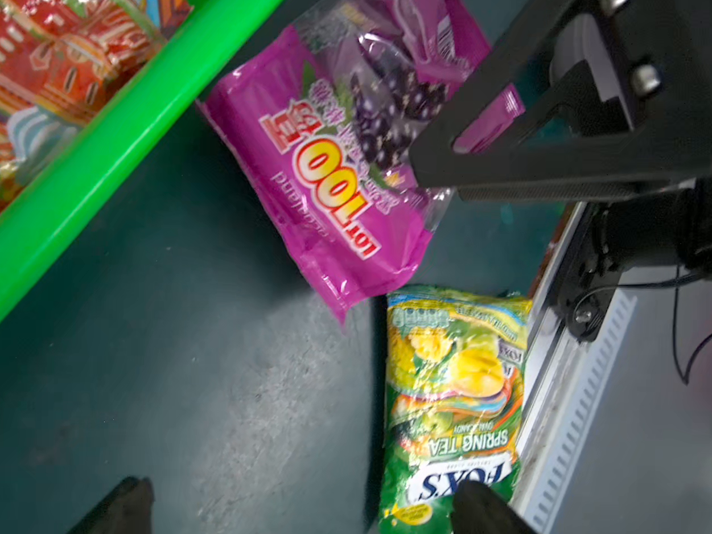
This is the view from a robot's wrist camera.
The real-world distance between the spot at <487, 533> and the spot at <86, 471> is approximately 196 millimeters.
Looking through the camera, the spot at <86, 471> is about 174 millimeters away.
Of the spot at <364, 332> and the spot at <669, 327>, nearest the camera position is the spot at <364, 332>.
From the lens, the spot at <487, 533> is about 80 millimeters away.
